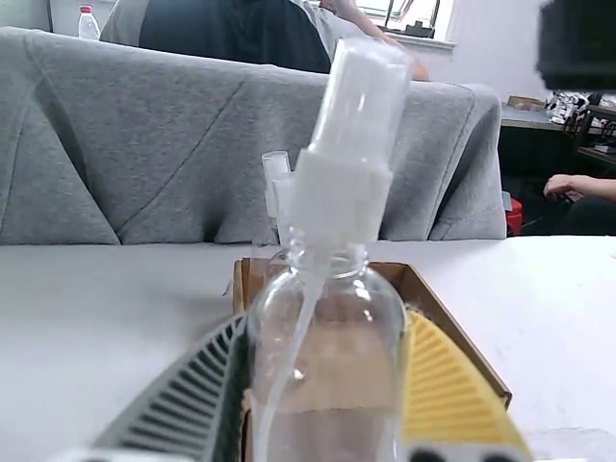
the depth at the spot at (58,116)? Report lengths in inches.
The spot at (58,116) sits about 14.1 inches away.
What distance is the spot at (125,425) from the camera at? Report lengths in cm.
I'd estimate 7.9 centimeters.
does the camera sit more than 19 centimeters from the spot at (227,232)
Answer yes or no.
Yes
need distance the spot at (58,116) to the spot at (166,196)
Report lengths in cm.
Somewhere around 11.2 centimeters.
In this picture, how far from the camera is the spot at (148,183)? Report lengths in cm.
Close to 41.3 centimeters.
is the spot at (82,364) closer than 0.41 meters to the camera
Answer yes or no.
Yes
